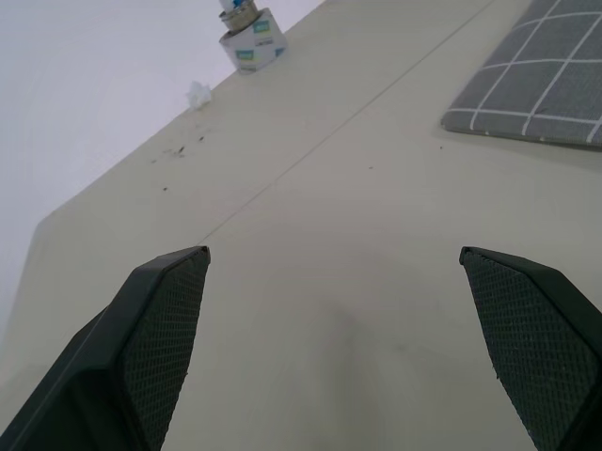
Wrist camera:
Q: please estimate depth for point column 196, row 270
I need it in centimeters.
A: The camera is 9 centimeters from point column 196, row 270.
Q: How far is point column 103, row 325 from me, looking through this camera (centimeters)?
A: Its depth is about 6 centimeters.
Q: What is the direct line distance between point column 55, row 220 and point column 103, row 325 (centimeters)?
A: They're about 64 centimeters apart.
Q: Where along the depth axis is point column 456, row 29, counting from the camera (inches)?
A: 14 inches from the camera.
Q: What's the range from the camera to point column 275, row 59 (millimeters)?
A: 569 millimeters or so.
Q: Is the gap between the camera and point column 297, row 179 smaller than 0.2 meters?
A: No
